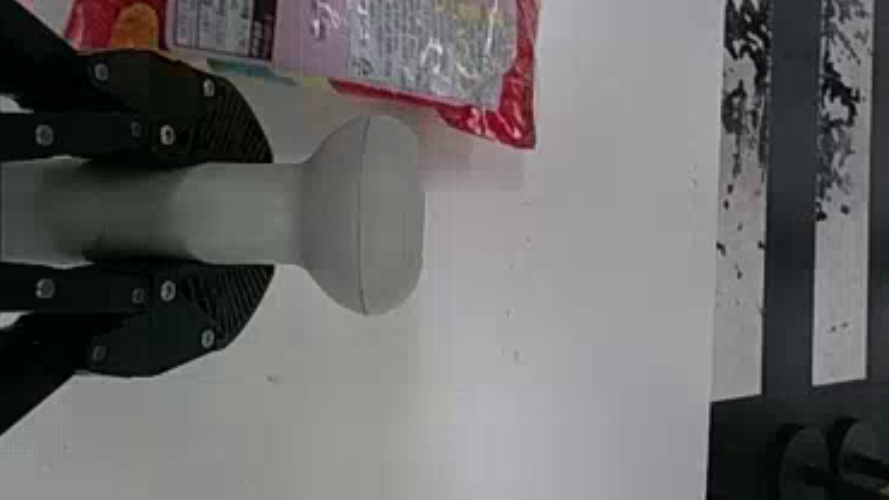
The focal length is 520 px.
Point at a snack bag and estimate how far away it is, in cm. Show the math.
Location: (380, 8)
Edges: (71, 18), (534, 36)
Size in pixels = √((534 - 71)² + (36 - 18)²) = 463 px
Physical size ≈ 23.5 cm
Depth = focal length × physical size / size in pixels = 520 × 23.5 / 463 = 26.4 cm
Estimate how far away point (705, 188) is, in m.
0.455
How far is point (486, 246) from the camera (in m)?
0.348
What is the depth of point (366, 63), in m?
0.253
